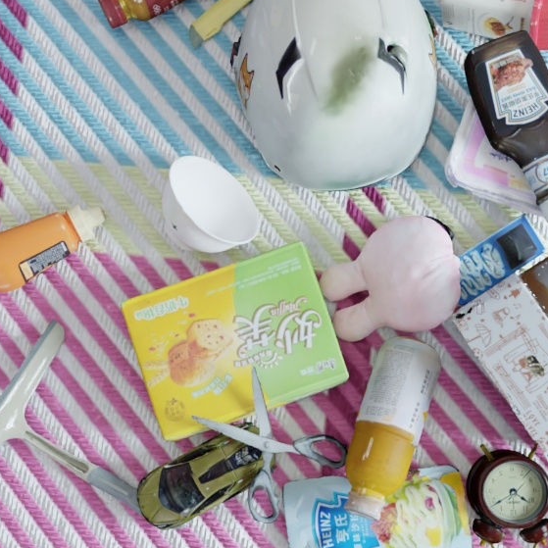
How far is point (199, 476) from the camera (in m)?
0.936
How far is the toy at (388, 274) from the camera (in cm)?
95.0
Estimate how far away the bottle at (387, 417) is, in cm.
93.3
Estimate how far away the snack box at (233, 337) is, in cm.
96.7
